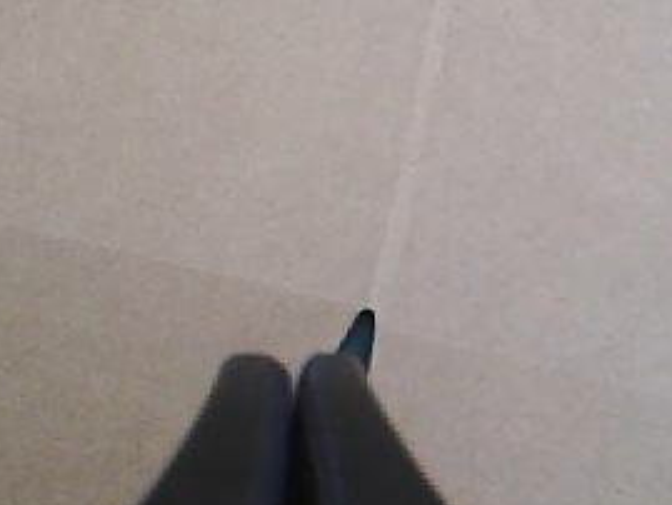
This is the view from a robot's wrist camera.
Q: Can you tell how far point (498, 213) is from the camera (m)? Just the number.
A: 0.235
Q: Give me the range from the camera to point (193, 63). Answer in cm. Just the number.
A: 23.6
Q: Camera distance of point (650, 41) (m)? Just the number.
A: 0.239
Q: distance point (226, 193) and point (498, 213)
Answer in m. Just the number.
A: 0.052
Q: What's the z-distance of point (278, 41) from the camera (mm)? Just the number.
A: 237
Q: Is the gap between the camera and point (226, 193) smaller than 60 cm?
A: yep
